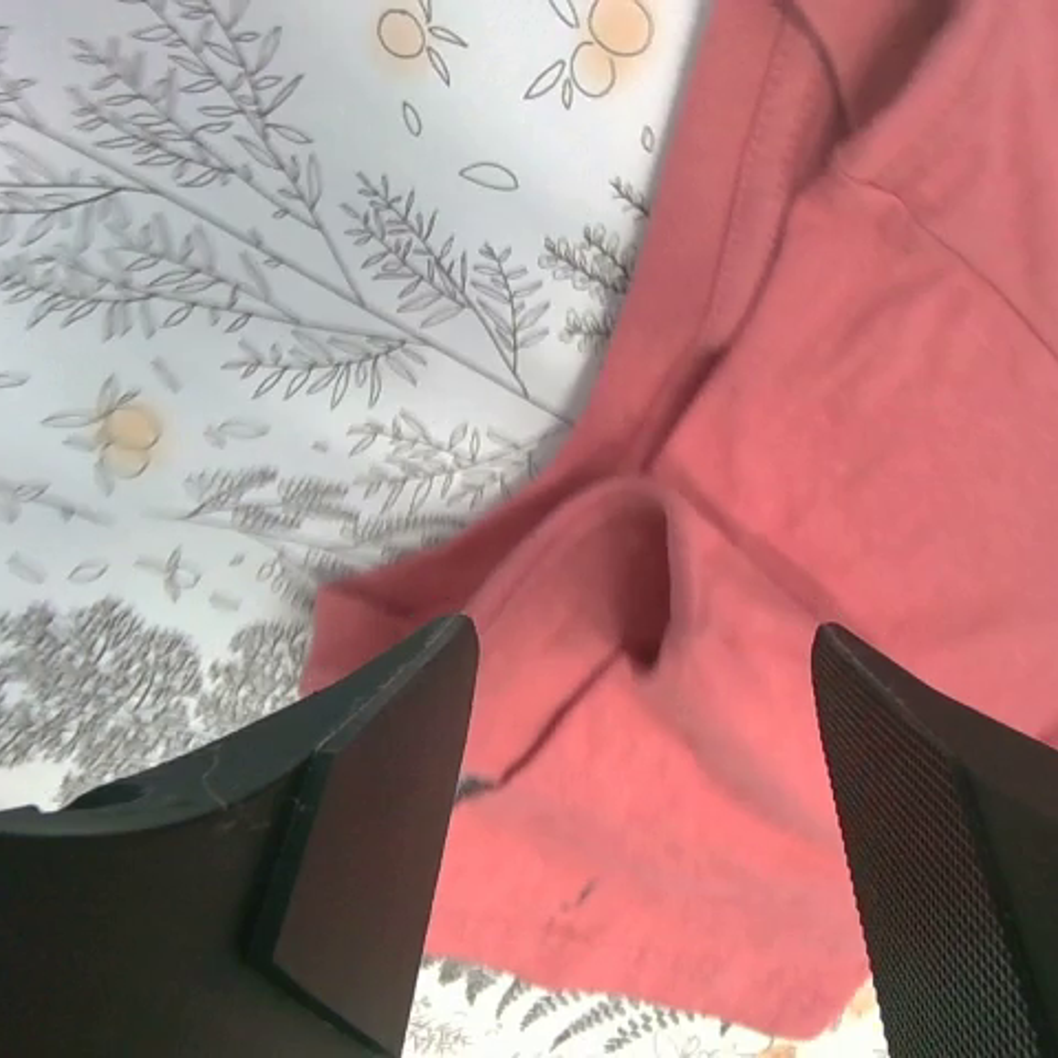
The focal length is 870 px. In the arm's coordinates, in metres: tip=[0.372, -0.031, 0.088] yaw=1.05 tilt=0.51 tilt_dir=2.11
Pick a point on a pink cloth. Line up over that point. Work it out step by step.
Pink cloth: at (981, 384)
Going straight down, the gripper lands at: (569, 504)
Offset right in the picture: about 0.110 m
Offset up in the picture: about 0.021 m
Picture right, in the arm's axes = (cos(yaw), sin(yaw)) = (cos(1.05), sin(1.05)) = (0.498, 0.867)
Picture up, in the arm's axes = (-sin(yaw), cos(yaw)) = (-0.867, 0.498)
Move = offset right * picture right + offset up * picture up = 0.110 * (0.498, 0.867) + 0.021 * (-0.867, 0.498) = (0.037, 0.106) m
Target = tip + move = (0.372, -0.031) + (0.037, 0.106) = (0.409, 0.075) m
Distance to move = sqrt(0.037^2 + 0.106^2) = 0.112 m
Lined up already (within 0.02 m)? 0.112 >= 0.02, so no
